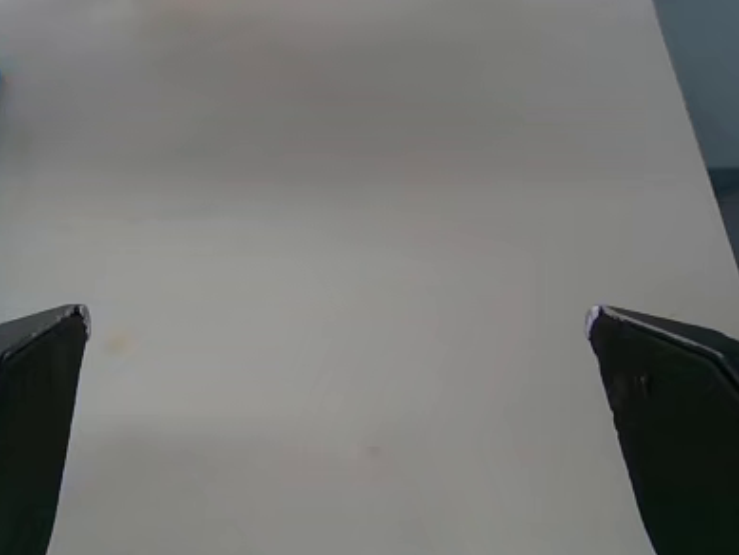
which of the point at (122, 10) and the point at (25, 540) does the camera see from farther away
a: the point at (122, 10) b: the point at (25, 540)
=> a
what's the real distance the point at (175, 18) to the point at (688, 434)
a: 29.9 centimeters b: 15.5 centimeters
=> a
Which has the larger distance to the camera, the point at (688, 434) or the point at (707, 263)?
a: the point at (688, 434) b: the point at (707, 263)
=> b
